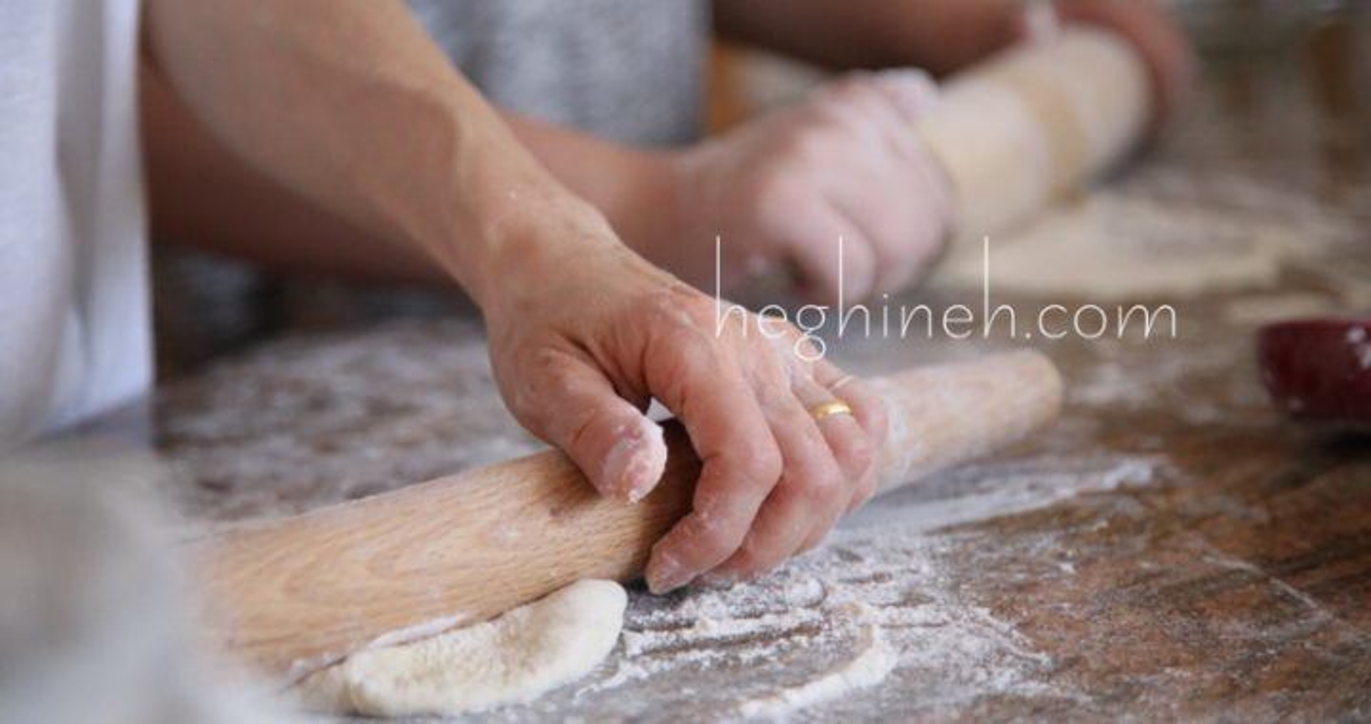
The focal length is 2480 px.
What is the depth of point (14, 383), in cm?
127.5
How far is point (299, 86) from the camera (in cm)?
123.1
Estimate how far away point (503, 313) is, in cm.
110.9
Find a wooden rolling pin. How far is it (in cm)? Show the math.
Position in the image: (541, 528)
Opposite edges: (214, 612), (1059, 383)
Apparent size = sqrt((1059 - 214)^2 + (612 - 383)^2) = 875 px
True size: about 36.0 cm
Depth = focal length * true size / apparent size = 2480 * 36.0 / 875 = 102.0 cm
